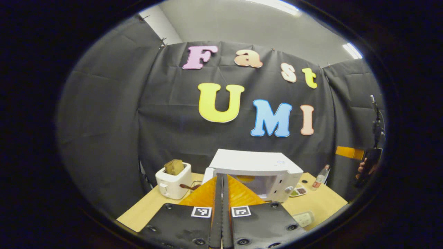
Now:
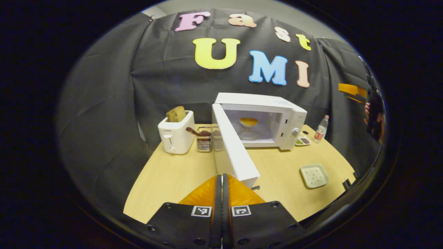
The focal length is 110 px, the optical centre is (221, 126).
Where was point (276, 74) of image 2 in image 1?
[279, 126]
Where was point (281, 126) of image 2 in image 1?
[275, 185]
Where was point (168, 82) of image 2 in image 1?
[171, 128]
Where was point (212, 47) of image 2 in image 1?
[216, 96]
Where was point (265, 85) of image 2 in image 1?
[267, 138]
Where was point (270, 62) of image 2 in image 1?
[274, 112]
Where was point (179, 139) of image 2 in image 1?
[174, 189]
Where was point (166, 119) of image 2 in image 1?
[164, 170]
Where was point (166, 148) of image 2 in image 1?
[162, 192]
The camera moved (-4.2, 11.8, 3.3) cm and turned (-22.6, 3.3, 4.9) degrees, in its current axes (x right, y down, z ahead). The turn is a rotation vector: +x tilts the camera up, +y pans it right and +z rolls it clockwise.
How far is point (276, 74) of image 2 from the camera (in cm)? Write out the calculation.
In image 1: (279, 126)
Lens distortion: too large to triangulate
Depth by eye ~ 73.7 cm
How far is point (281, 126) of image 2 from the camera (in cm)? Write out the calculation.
In image 1: (275, 185)
Lens distortion: too large to triangulate
Depth by eye ~ 48.5 cm
